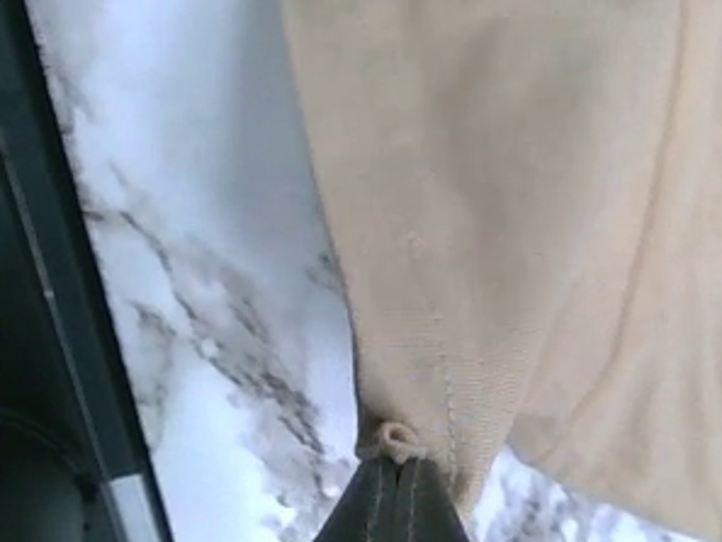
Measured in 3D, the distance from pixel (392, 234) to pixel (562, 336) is 9 cm.
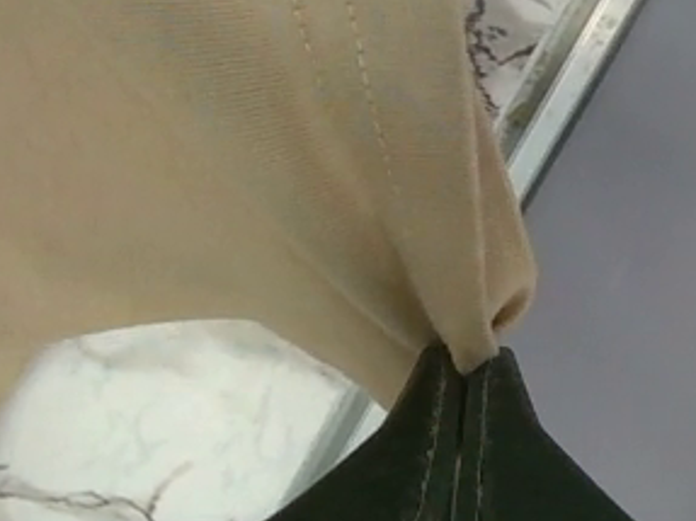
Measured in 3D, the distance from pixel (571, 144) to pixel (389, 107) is 14 cm.
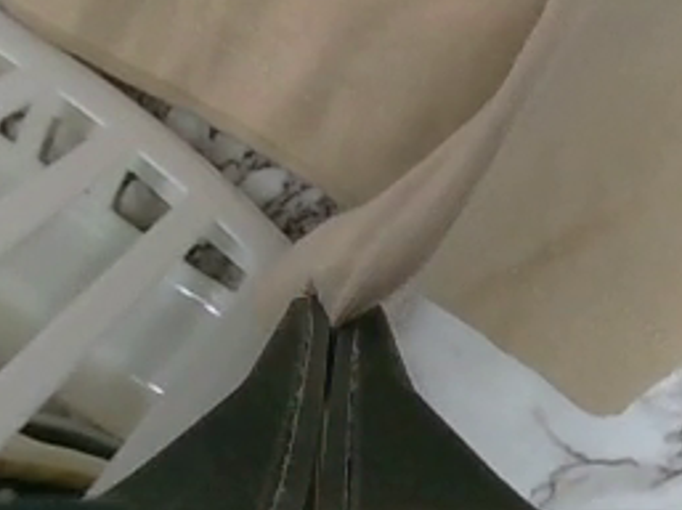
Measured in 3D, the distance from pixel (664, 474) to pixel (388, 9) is 13 cm.
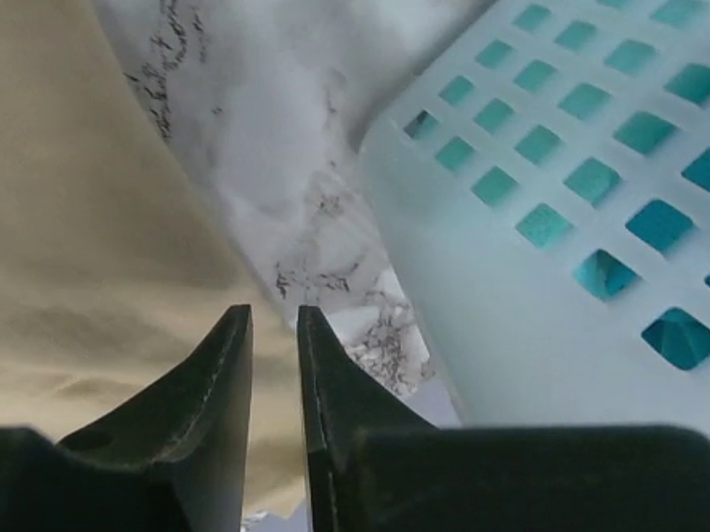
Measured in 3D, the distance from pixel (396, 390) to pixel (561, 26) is 19 cm.
